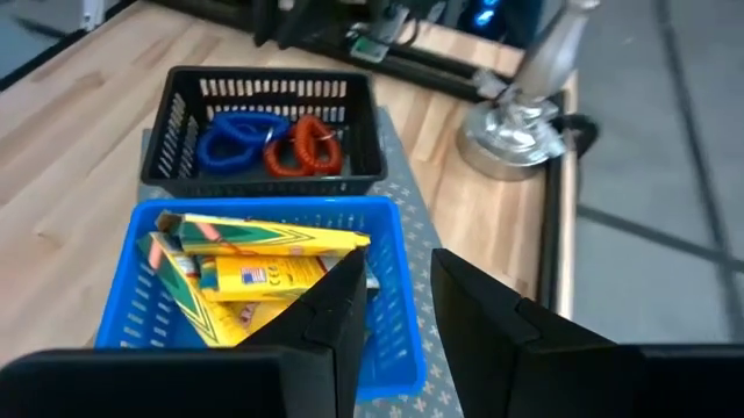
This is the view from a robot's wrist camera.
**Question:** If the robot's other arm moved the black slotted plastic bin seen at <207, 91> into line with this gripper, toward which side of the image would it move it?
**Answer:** right

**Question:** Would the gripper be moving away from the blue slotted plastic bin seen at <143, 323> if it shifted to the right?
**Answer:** Yes

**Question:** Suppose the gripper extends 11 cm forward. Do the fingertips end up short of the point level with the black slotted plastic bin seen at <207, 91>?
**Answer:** Yes

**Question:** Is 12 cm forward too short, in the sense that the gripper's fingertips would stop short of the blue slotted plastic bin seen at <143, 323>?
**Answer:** No

